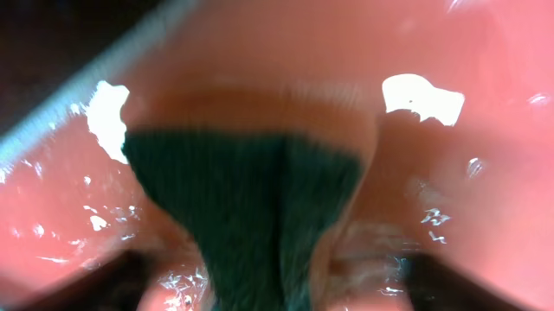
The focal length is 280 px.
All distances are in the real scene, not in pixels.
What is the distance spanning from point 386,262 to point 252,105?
0.226ft

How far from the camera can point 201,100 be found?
0.07m

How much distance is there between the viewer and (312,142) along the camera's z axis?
0.07m

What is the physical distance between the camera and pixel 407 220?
0.09 metres

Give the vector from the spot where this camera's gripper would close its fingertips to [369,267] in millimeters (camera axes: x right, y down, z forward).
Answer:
(32, 4, 0)

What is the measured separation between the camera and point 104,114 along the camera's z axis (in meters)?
0.07

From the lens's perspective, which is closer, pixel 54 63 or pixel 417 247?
pixel 54 63

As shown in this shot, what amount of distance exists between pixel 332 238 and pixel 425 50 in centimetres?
5.7

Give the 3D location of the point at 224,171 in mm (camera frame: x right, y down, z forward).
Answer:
(-15, 4, 77)

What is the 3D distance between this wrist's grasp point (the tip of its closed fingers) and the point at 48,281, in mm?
80

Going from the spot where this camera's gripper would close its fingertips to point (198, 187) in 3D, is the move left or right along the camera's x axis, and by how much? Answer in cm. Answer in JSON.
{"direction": "left", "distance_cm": 2.1}

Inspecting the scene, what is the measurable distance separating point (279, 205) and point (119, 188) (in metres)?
0.05

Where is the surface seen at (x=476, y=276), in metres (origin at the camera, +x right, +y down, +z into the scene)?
(0.066, 0.040, 0.092)

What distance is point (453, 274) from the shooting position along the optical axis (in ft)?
0.23

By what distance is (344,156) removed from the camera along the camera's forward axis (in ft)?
0.25

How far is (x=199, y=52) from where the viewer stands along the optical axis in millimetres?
66

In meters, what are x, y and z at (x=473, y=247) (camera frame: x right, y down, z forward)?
(0.061, 0.029, 0.088)

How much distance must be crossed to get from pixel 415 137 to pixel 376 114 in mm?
13

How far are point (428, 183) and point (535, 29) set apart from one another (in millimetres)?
43

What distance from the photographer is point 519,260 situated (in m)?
0.09

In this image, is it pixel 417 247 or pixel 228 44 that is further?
pixel 417 247

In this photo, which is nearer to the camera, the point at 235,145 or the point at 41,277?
the point at 235,145

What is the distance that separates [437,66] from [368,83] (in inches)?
0.65

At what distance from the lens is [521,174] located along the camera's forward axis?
0.250ft
